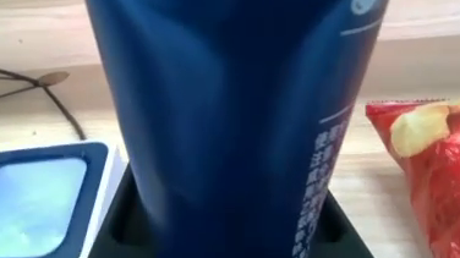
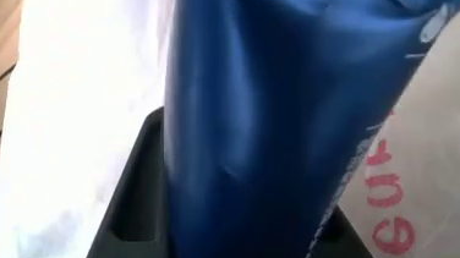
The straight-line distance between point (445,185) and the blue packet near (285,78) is 94 mm.
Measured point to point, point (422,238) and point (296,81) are 92 mm apart.
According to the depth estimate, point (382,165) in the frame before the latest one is 294 mm from the camera.
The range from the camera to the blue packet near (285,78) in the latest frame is 47 mm.
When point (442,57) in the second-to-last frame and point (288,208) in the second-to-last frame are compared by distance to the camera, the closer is point (288,208) in the second-to-last frame.
